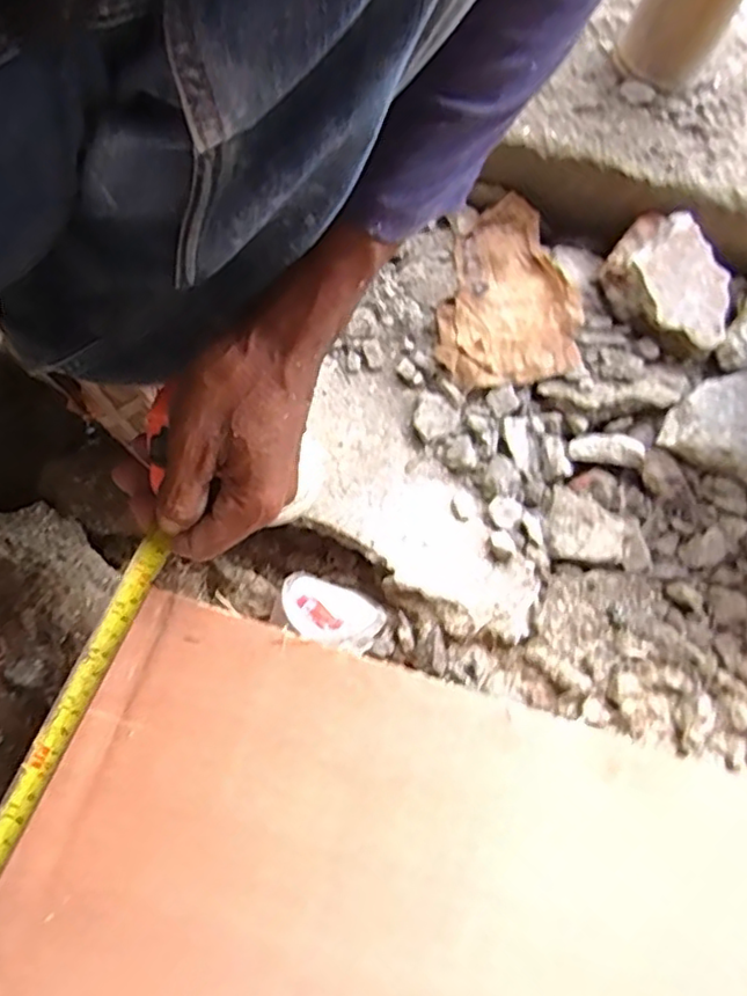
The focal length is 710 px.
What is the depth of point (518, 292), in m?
0.618
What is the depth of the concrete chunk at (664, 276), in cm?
61.5
